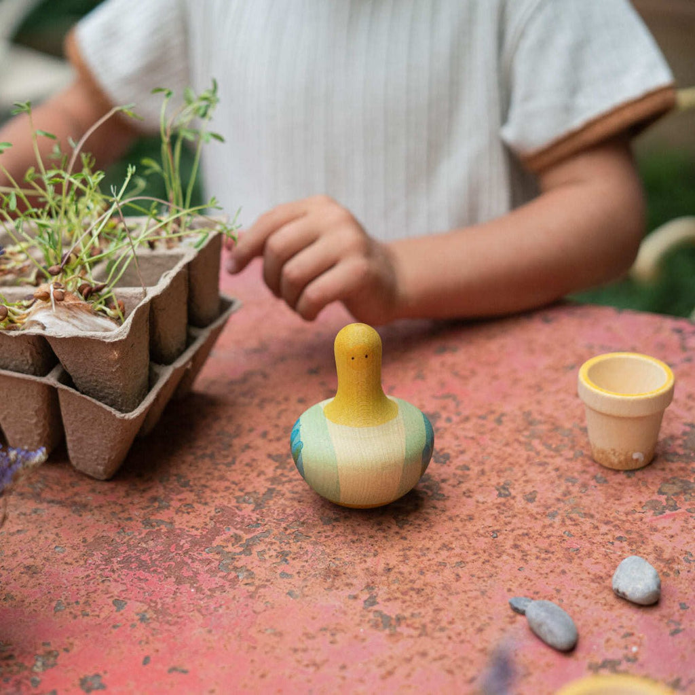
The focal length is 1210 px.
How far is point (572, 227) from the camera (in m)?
0.693
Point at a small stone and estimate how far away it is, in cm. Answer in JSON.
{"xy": [552, 625], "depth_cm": 45.0}
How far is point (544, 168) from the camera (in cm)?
73.6
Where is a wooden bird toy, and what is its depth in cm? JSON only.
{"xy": [361, 432], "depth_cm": 50.3}
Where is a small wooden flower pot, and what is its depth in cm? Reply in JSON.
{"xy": [625, 406], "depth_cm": 52.3}
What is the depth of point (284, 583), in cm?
48.3
